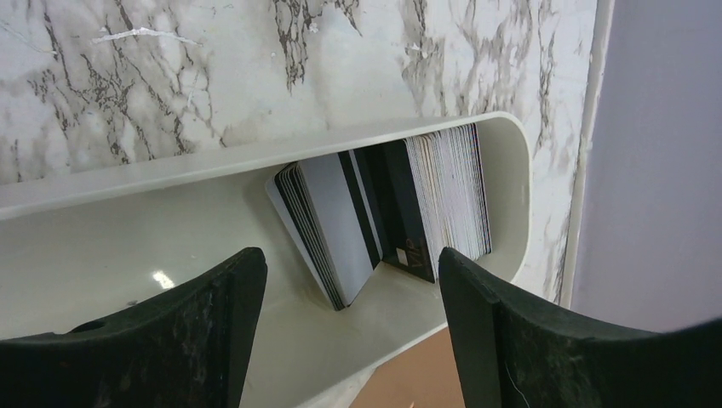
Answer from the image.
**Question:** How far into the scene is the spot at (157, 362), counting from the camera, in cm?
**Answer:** 7.2

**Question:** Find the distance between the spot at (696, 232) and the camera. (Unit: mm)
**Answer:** 347

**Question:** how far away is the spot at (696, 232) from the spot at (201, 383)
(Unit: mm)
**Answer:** 441

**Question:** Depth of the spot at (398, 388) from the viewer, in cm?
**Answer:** 25.5

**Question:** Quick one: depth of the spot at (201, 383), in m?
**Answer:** 0.091

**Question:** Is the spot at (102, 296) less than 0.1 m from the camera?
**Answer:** no

